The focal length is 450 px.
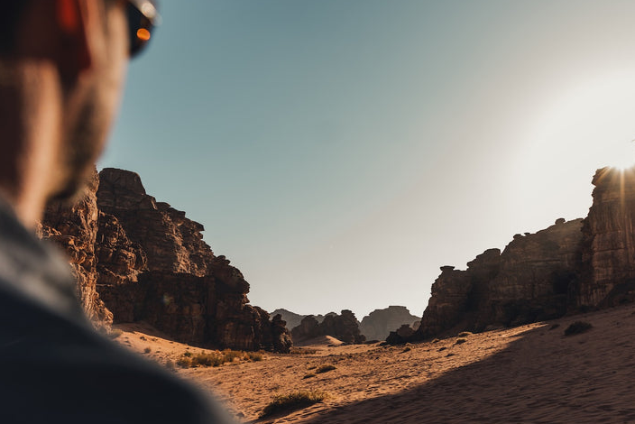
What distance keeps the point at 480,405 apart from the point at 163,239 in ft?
204

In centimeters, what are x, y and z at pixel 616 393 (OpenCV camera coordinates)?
(480, 292, 661)

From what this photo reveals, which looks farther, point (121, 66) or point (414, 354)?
point (414, 354)

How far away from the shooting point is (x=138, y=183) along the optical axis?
2761 inches

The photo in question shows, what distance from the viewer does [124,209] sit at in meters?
66.0

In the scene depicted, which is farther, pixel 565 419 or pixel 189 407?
pixel 565 419

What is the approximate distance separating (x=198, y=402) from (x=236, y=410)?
1155cm

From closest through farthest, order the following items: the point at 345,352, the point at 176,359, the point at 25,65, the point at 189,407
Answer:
the point at 189,407 → the point at 25,65 → the point at 176,359 → the point at 345,352

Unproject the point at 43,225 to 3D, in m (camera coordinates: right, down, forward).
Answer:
(-16.47, 0.98, 29.48)

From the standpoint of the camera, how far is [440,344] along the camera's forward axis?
91.8ft

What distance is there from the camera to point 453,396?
8.87 m

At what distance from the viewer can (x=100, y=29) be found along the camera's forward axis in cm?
88

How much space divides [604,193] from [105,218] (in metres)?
47.7

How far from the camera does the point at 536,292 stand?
49241 mm

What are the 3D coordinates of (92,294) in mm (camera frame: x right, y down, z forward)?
(-14092, 5349, 30104)

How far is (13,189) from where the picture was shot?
74 cm

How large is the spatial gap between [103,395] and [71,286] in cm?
24

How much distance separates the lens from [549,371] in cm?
1018

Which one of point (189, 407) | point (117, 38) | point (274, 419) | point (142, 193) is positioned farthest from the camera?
point (142, 193)

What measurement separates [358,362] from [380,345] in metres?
29.6

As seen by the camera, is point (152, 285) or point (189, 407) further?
point (152, 285)

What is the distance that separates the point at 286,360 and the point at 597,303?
25.9m

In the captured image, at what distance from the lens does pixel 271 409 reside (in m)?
10.2
